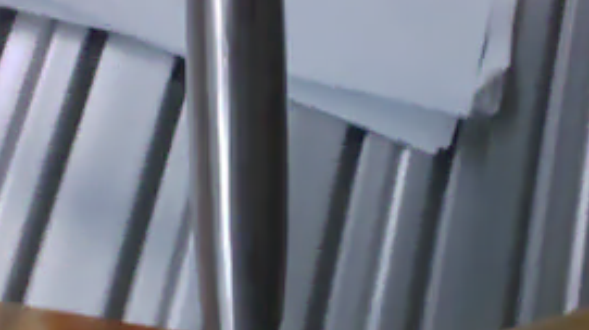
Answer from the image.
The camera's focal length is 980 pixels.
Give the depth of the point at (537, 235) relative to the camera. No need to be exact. Close to 422 millimeters.
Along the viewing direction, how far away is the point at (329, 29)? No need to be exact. Roughly 430 millimeters.
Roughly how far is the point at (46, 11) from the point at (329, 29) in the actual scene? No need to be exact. I get 122 millimeters.
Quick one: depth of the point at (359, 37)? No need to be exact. About 429 millimeters.
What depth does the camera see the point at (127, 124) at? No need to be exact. It's roughly 415 millimeters from the lens.
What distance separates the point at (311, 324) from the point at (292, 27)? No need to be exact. Estimated: 129 millimeters.
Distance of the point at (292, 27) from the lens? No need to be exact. The point at (292, 27) sits about 429 millimeters away.
